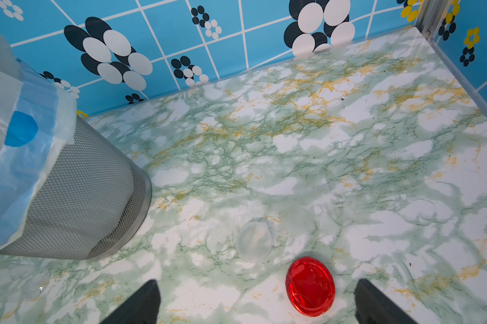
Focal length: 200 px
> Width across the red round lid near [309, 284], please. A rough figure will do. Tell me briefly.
6 cm, roughly.
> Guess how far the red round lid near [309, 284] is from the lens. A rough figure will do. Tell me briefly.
I'd estimate 26 cm.
